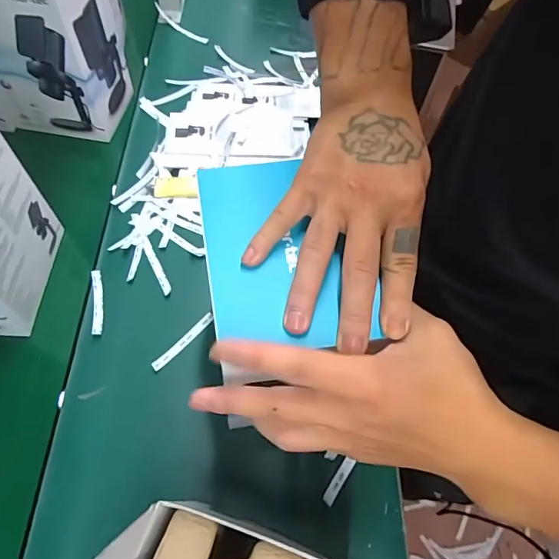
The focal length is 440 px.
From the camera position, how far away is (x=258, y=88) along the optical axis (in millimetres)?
689

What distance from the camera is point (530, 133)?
0.759 feet

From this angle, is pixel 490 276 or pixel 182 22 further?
pixel 182 22

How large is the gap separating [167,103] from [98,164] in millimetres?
157

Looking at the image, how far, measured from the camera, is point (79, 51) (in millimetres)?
512

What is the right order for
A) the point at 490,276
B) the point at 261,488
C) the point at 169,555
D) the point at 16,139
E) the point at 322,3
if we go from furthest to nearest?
the point at 16,139 > the point at 261,488 > the point at 490,276 > the point at 322,3 > the point at 169,555

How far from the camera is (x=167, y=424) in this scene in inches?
17.95

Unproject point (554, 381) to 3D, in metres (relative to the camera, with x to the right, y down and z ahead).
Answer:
(0.177, 0.065, 0.297)

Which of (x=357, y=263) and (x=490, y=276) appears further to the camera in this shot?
(x=490, y=276)

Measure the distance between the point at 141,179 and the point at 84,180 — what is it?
0.635 ft

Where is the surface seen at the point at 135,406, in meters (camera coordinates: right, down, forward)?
(-0.152, 0.132, 0.461)

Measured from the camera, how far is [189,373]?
48.7cm

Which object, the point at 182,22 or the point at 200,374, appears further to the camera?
the point at 182,22

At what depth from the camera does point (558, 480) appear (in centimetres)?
22.6

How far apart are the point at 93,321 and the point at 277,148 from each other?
342mm

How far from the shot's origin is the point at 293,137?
64.0 cm

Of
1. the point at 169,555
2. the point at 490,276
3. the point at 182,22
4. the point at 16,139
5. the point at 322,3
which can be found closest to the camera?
the point at 169,555

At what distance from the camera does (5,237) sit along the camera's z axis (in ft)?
1.403

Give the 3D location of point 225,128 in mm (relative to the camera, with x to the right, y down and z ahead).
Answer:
(-79, -222, 621)

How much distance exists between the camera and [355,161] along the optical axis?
26.0 centimetres

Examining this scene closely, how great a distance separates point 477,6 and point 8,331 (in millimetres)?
1577

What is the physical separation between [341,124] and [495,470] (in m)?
0.210

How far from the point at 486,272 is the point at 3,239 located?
1.430ft
